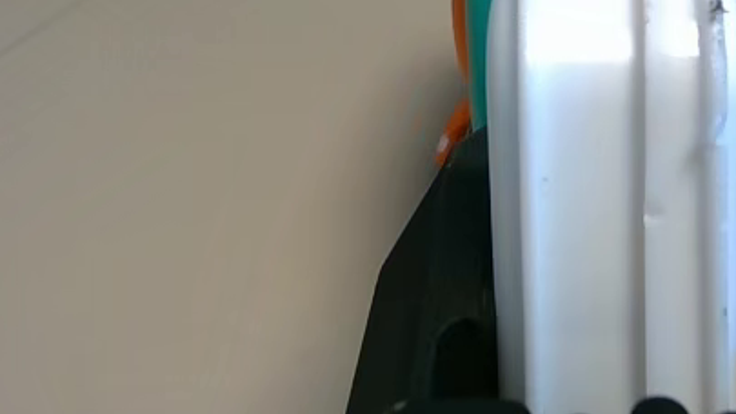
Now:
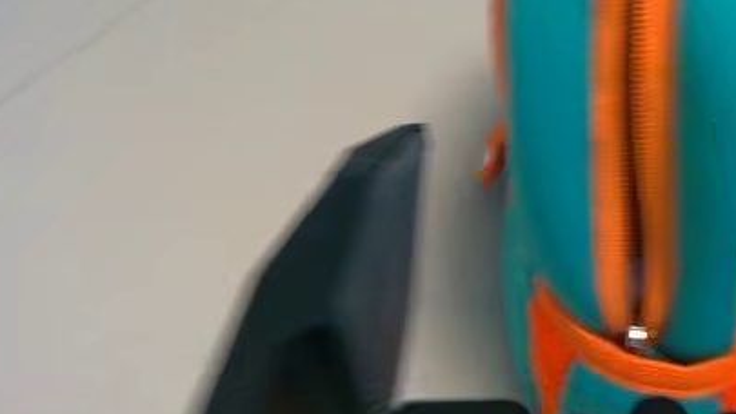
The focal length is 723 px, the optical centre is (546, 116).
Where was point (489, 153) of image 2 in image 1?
[445, 139]
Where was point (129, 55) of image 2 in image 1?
[88, 41]
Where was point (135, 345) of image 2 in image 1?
[109, 318]
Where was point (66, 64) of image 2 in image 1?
[23, 49]
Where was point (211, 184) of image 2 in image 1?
[177, 166]
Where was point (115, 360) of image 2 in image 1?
[89, 331]
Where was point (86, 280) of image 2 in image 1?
[56, 257]
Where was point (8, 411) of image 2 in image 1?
out of view
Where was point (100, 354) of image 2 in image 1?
[75, 326]
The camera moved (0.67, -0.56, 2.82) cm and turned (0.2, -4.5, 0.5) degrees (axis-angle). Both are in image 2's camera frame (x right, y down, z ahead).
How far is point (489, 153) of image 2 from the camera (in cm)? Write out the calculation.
Match in image 1: (445, 139)
Lens distortion: small
Without the rotation = (445, 139) rotated by (-0.2, 4.5, -0.5) degrees = (503, 142)
Disparity in x = 503 − 489 = 14 px
Pixels from centre = 503 − 546 = -43 px
Depth = (focal length × move right − pixels from centre × move ahead) / disparity = (723 × 0.67 − (-43) × 2.82) / 14 = (484.41 − (-121.26)) / 14 = 605.67 / 14 = 43.3 cm
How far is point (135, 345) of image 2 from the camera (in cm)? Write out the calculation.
Match in image 1: (109, 318)
Lens distortion: too large to triangulate
Depth by eye ≈ 31.5 cm
